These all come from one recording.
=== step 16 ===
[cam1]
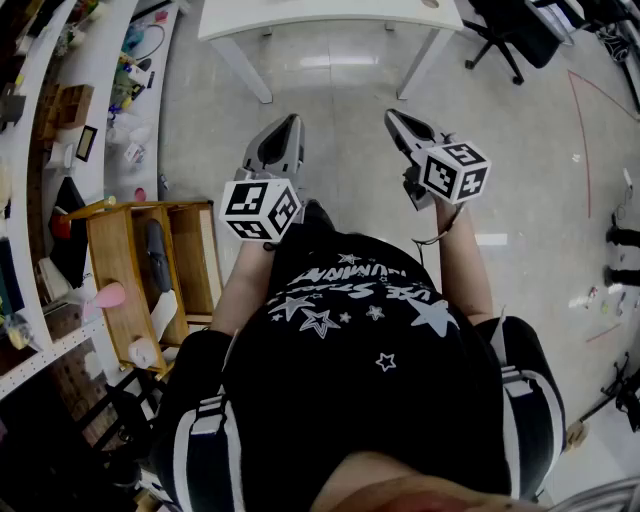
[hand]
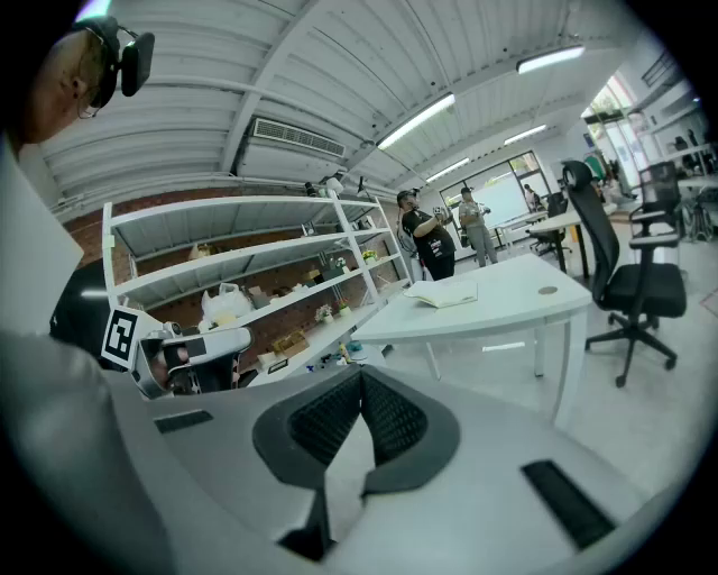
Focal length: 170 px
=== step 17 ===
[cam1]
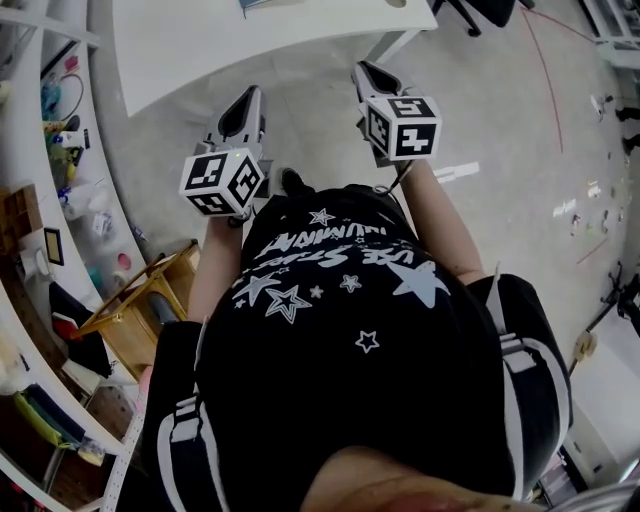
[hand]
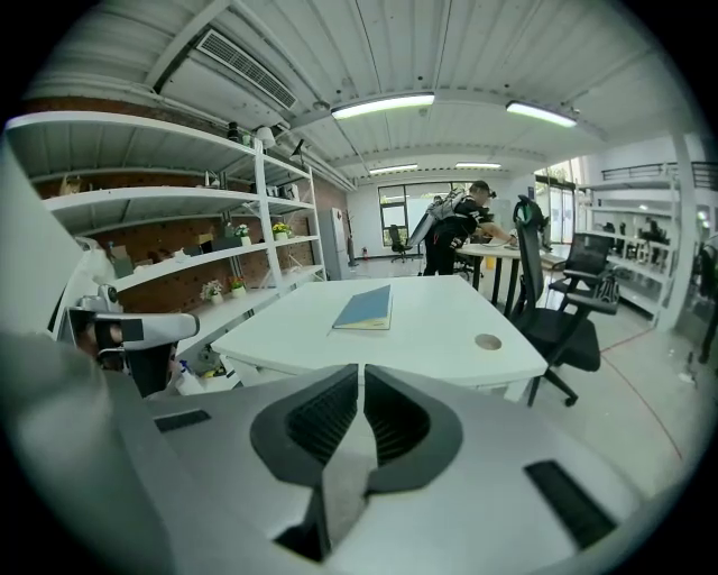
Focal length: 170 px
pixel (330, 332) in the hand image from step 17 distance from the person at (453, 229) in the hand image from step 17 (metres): 1.66
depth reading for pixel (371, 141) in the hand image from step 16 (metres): 1.80
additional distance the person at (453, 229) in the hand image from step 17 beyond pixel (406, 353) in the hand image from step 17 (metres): 1.23
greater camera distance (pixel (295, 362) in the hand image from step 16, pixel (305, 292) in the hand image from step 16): pixel (305, 292) in the hand image from step 16
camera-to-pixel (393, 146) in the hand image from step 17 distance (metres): 3.13
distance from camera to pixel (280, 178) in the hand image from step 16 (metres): 1.97
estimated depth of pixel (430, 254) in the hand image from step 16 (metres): 1.72
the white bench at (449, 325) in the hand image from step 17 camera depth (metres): 0.37
